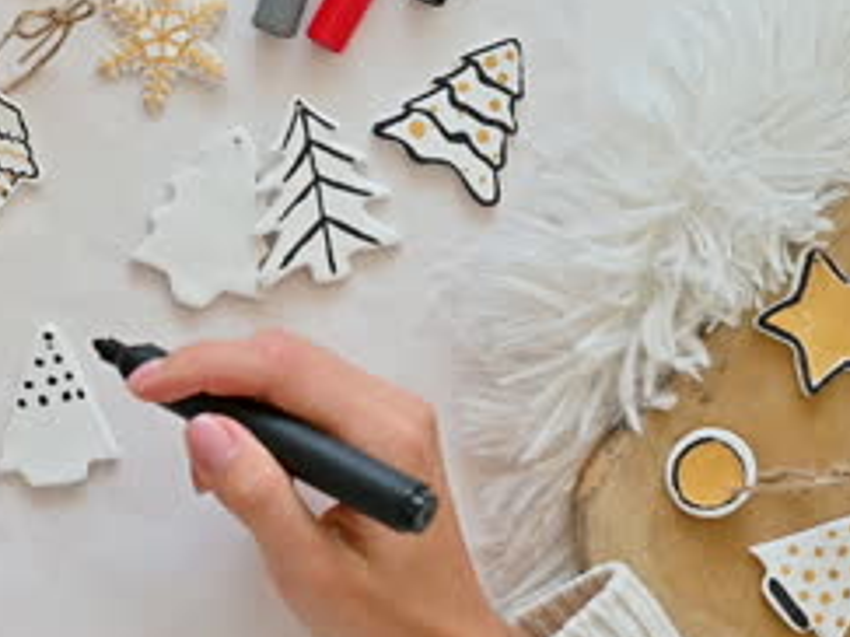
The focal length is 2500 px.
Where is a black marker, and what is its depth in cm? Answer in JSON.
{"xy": [302, 449], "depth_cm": 81.7}
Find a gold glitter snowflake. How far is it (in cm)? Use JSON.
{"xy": [162, 40], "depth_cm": 90.6}
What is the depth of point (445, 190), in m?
0.90
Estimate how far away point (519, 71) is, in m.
0.90
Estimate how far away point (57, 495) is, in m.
0.91
